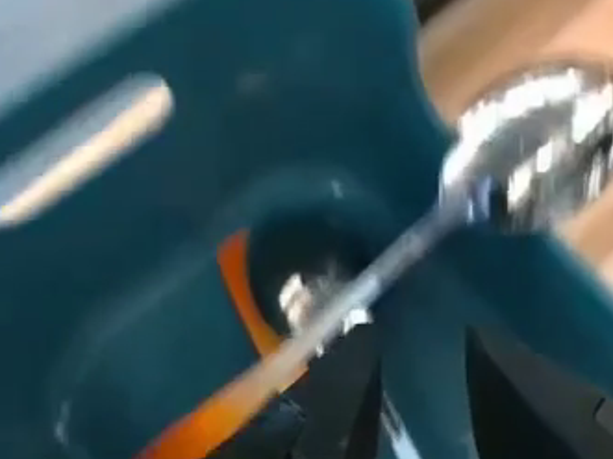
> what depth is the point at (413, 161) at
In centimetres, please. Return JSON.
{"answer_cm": 14.9}
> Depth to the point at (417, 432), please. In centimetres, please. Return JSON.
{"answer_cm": 15.5}
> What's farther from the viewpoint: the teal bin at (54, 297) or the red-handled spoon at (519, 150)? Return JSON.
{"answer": "teal bin"}
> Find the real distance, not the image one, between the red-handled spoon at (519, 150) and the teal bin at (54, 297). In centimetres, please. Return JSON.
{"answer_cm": 11.8}
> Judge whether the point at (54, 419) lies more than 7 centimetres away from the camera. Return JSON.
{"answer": true}
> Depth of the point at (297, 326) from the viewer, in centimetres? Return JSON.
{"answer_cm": 15.9}
